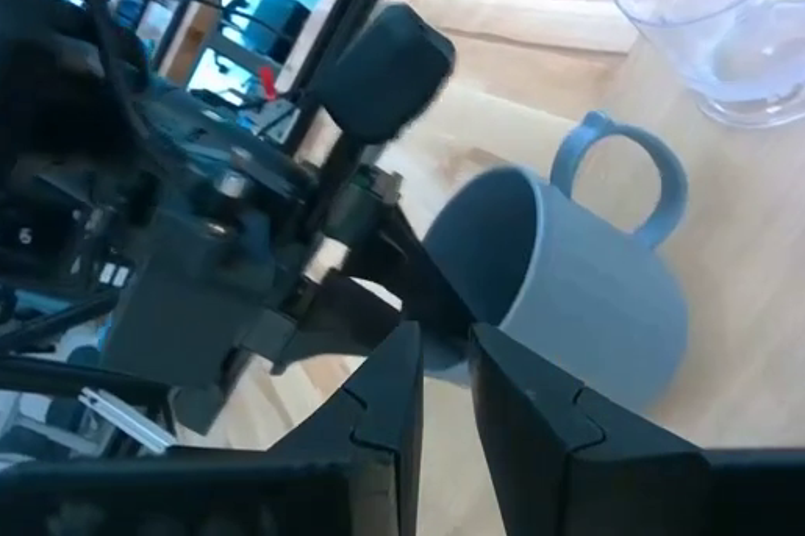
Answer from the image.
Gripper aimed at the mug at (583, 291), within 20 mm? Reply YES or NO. NO
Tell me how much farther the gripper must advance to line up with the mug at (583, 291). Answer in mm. Close to 61 mm.
